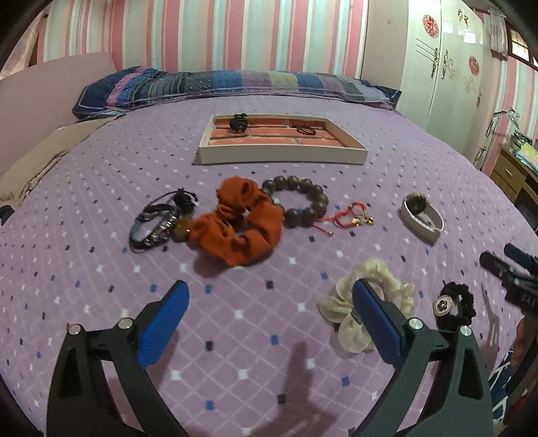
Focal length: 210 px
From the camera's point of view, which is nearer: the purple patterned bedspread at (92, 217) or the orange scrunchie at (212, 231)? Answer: the orange scrunchie
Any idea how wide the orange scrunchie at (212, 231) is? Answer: roughly 7.0 cm
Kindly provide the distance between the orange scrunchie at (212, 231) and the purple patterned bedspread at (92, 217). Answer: roughly 21.7 cm
